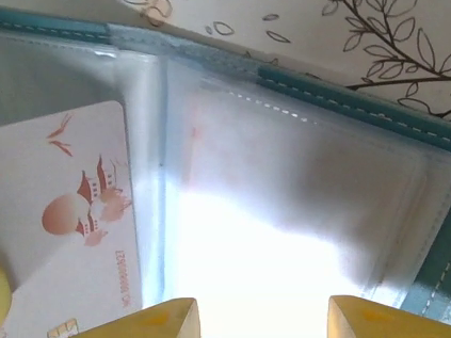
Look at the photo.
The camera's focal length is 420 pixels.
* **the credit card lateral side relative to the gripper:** left
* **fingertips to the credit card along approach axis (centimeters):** 1.9
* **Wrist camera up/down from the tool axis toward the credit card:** up
